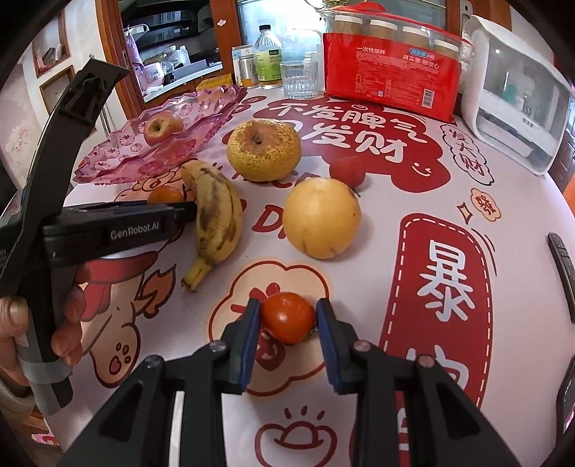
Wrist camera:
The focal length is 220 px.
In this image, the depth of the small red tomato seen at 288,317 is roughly 0.106 m.
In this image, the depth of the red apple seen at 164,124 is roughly 0.255 m.
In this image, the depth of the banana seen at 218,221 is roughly 0.147 m.
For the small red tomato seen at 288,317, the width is 0.029 m.
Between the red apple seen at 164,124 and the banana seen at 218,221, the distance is 0.244 m.
